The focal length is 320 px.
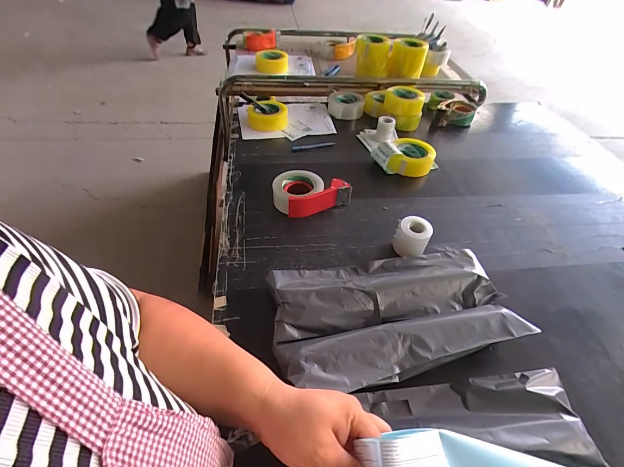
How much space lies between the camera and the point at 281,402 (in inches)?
11.13

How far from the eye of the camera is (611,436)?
1.485 ft

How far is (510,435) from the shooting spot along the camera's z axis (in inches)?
15.87

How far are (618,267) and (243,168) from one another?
895mm

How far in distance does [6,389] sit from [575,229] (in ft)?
3.215

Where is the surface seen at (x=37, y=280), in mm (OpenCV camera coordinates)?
(-180, 31, 207)

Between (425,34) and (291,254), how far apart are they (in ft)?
4.647

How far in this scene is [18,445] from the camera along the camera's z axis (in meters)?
0.156

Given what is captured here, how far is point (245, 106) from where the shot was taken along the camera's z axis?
3.393 feet

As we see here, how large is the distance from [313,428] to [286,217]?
0.505 meters

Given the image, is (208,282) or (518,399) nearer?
(518,399)

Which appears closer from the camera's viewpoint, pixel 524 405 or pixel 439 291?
pixel 524 405

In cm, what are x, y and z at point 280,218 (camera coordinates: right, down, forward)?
(-7.2, -3.4, 72.2)

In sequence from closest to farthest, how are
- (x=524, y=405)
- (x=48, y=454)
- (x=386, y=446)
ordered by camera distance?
(x=48, y=454)
(x=386, y=446)
(x=524, y=405)

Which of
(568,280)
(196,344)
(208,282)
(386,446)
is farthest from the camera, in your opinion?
(208,282)

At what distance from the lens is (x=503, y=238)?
715mm

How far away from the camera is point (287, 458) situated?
0.266 m

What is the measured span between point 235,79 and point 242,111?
0.163 meters

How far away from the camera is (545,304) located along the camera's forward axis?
601 mm

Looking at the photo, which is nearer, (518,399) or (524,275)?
(518,399)

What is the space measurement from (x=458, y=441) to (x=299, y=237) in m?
0.448

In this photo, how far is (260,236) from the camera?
0.679 metres

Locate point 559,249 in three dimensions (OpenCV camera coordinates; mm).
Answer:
(547, 35, 697)
